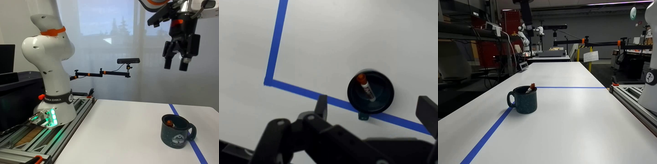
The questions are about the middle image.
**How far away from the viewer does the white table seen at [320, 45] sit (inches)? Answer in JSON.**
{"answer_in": 18.1}

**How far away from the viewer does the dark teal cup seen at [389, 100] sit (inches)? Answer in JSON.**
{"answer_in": 14.5}

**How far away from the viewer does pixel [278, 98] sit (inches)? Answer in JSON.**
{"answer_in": 20.4}

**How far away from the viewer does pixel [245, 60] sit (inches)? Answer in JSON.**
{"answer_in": 20.3}

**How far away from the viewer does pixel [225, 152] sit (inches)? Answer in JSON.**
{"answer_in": 36.9}

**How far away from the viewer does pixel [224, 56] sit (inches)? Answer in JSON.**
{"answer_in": 20.7}

